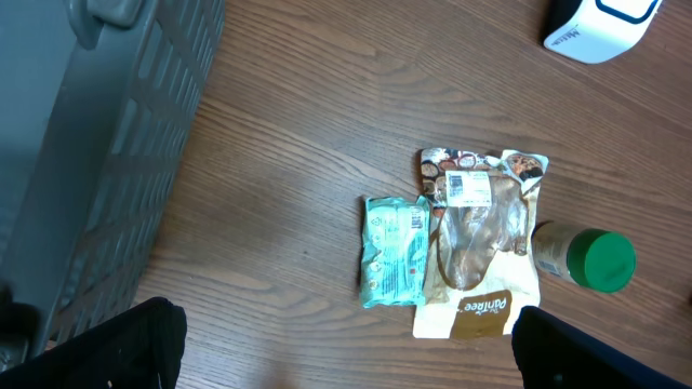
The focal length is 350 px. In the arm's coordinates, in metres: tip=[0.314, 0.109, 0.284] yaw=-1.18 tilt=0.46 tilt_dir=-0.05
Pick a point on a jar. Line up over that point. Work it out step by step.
Jar: pixel (587, 255)
Where the gripper would land: (289, 215)
Error right in the image ≈ 0.302 m
Error up in the image ≈ -0.037 m
Image right, in the arm's axes = (cos(yaw), sin(yaw)) = (cos(-1.18), sin(-1.18)) = (0.381, -0.925)
Image up, in the arm's axes = (-sin(yaw), cos(yaw)) = (0.925, 0.381)
Move = error right × image right + error up × image up = 0.302 × (0.381, -0.925) + (-0.037) × (0.925, 0.381) = (0.081, -0.293) m
Goal = tip + move = (0.314, 0.109) + (0.081, -0.293) = (0.395, -0.184) m
Distance to move = √(0.081² + (-0.293)²) = 0.304 m
Lined up before the move (within 0.02 m)? 0.304 ≥ 0.02, so no
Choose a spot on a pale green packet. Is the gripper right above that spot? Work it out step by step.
Pale green packet: pixel (397, 217)
Where the gripper would land: (289, 215)
Error right in the image ≈ 0.114 m
Error up in the image ≈ -0.001 m
Image right, in the arm's axes = (cos(yaw), sin(yaw)) = (cos(-1.18), sin(-1.18)) = (0.381, -0.925)
Image up, in the arm's axes = (-sin(yaw), cos(yaw)) = (0.925, 0.381)
Move = error right × image right + error up × image up = 0.114 × (0.381, -0.925) + (-0.001) × (0.925, 0.381) = (0.043, -0.106) m
Goal = tip + move = (0.314, 0.109) + (0.043, -0.106) = (0.357, 0.003) m
Distance to move = √(0.043² + (-0.106)²) = 0.114 m
Lined up (within 0.02 m)? 0.114 ≥ 0.02, so no
